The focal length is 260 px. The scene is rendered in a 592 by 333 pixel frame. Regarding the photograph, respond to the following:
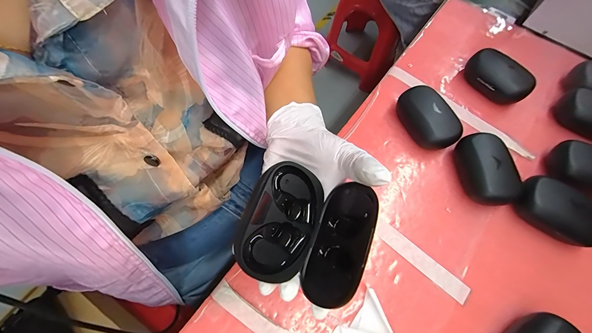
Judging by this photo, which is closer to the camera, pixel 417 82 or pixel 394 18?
pixel 417 82

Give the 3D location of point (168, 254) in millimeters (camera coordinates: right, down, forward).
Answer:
(-163, 113, 332)

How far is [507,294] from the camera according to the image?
0.882 feet

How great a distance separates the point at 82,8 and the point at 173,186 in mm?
120

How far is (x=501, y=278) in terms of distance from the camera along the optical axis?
277 mm

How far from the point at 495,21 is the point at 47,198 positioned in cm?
63.2

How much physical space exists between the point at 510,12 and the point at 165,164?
0.613 meters

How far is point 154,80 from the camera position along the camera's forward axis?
165 mm

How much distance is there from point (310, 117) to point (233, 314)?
0.678ft

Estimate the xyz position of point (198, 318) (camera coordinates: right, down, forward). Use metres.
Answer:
(-0.094, 0.147, 0.252)

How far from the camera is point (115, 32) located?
0.464ft

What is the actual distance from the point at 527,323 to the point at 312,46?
37.1cm

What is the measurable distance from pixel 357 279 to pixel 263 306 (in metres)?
0.137

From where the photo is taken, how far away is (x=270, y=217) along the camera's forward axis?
18.2 centimetres

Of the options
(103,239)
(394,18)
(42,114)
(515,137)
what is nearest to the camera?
(42,114)

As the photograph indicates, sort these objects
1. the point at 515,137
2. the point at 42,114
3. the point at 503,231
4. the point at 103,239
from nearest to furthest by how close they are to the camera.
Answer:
the point at 42,114 < the point at 103,239 < the point at 503,231 < the point at 515,137

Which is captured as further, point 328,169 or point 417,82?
point 417,82

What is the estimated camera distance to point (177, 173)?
0.200m

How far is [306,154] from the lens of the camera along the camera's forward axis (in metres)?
0.223

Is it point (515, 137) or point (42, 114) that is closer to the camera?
point (42, 114)

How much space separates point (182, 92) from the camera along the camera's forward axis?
187 millimetres

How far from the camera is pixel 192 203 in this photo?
0.261 m

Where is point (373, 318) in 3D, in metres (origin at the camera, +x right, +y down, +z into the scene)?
(0.076, 0.148, 0.255)
